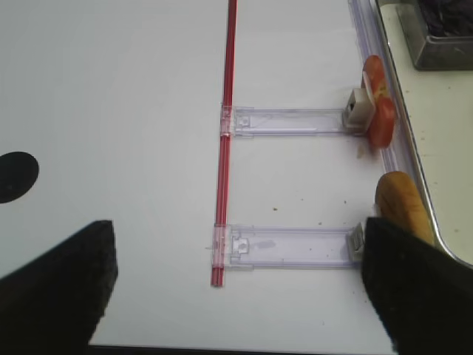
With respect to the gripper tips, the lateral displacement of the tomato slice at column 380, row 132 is 13.0 cm to the right.
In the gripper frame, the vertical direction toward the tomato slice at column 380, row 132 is down.
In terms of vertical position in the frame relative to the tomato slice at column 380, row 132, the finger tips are further down.
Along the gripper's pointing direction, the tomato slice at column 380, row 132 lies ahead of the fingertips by 21.1 cm.
